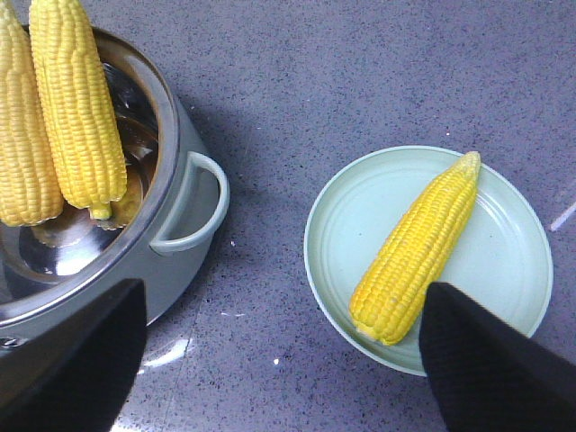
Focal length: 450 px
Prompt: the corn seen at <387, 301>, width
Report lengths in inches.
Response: 1.8 inches.

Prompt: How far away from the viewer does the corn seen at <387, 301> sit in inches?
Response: 13.1 inches.

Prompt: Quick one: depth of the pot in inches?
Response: 15.1 inches.

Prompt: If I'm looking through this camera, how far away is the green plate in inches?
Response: 15.1 inches.

